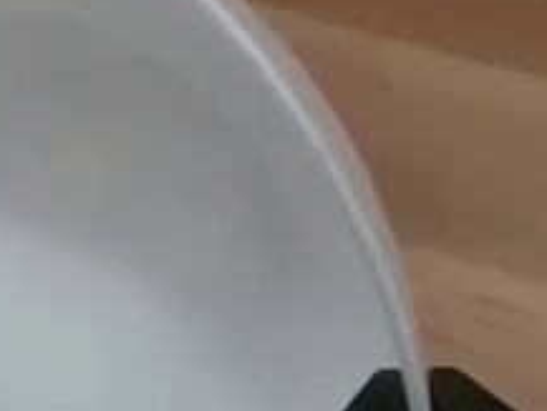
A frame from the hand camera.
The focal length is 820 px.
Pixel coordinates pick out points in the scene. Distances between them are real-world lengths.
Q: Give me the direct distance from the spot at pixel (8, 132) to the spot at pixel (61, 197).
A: About 13 mm.
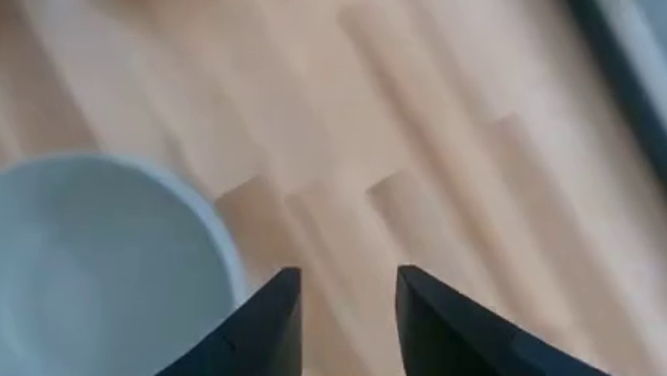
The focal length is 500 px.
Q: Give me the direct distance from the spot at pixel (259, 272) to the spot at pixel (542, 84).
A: About 241 mm.
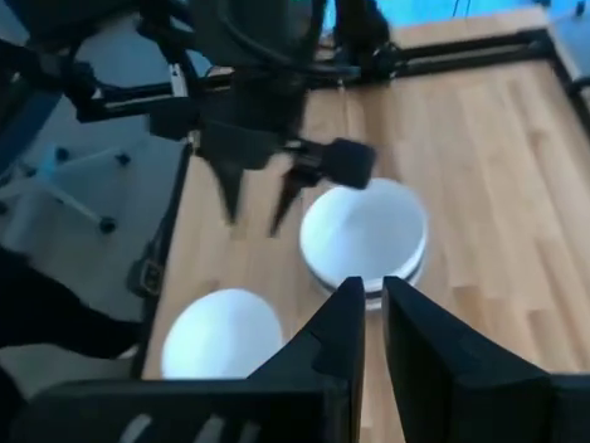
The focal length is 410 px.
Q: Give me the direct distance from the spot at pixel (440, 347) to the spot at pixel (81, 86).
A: About 1017 mm.
